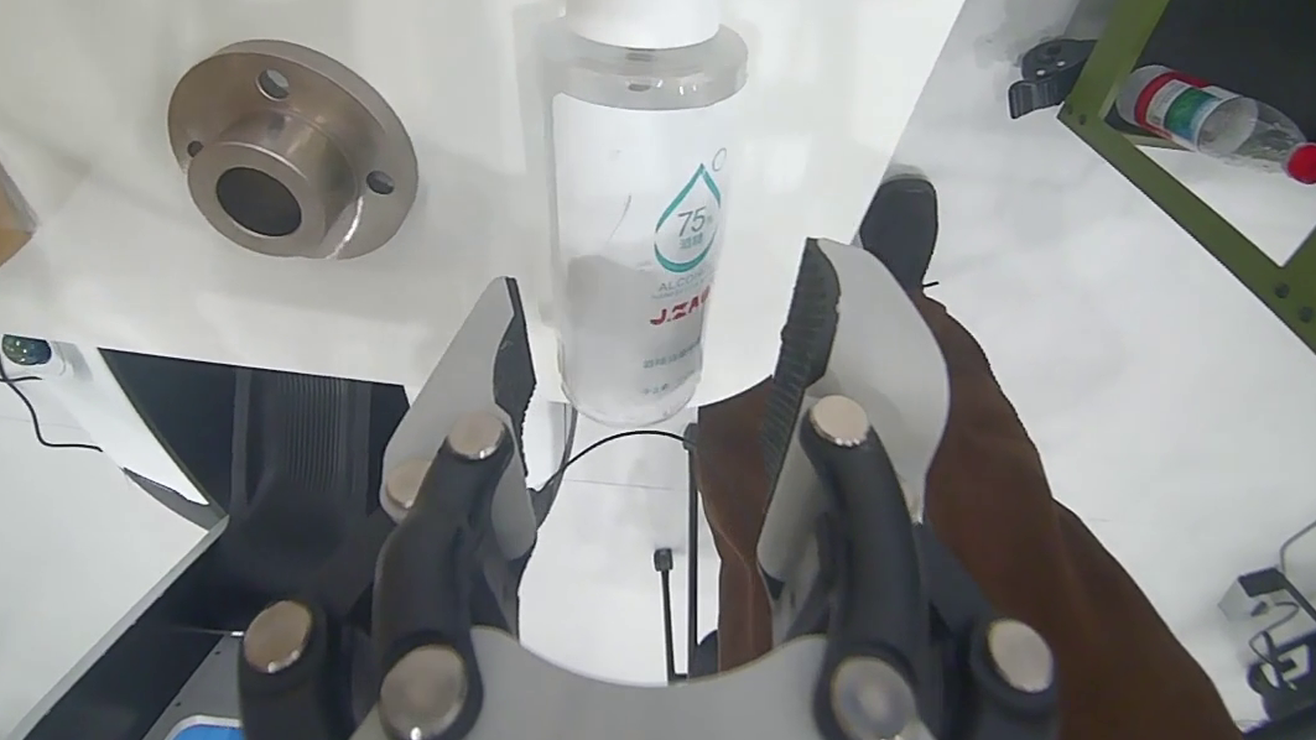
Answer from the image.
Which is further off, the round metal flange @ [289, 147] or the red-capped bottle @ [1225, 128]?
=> the red-capped bottle
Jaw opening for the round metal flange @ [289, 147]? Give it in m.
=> 0.06 meters
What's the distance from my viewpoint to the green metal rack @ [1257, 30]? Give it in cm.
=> 57 centimeters
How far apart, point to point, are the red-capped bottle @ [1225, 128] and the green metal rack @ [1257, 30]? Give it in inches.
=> 6 inches
